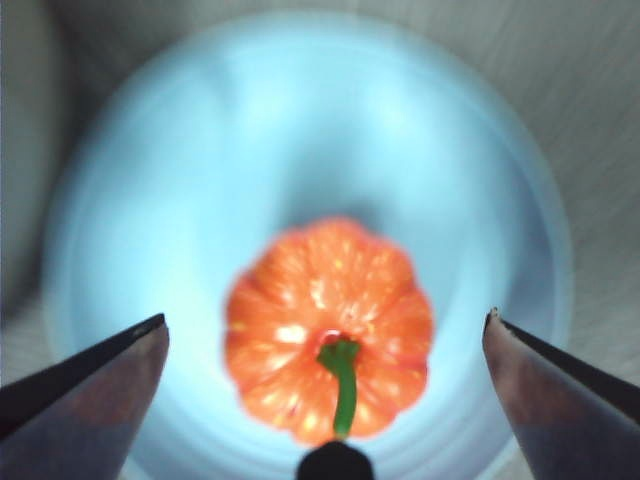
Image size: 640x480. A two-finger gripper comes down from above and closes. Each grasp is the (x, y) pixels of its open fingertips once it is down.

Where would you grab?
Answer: [[207, 296], [456, 361]]

